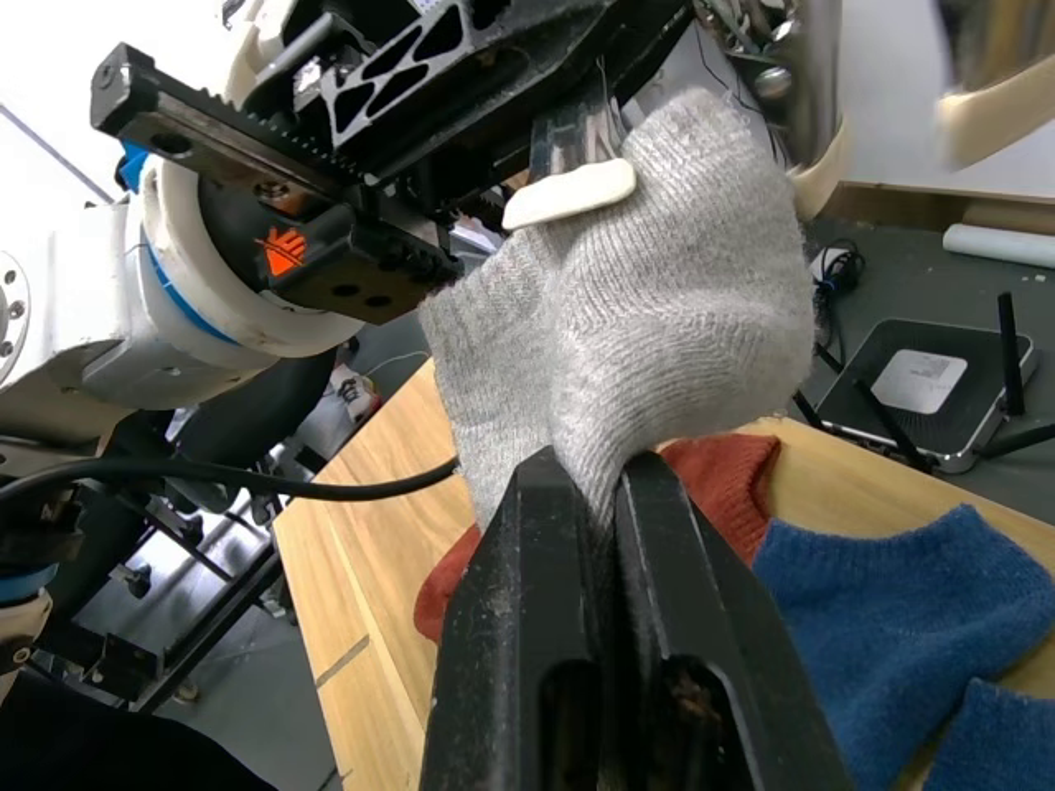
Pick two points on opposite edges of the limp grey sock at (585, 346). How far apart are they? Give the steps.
Physical span ≈ 7.0 cm
Endpoints: (456, 433), (792, 209)
Span in the image = sqrt((792 - 456)^2 + (433 - 209)^2) = 404 px
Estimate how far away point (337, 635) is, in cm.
42.0
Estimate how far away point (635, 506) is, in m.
0.073
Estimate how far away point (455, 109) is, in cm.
11.7
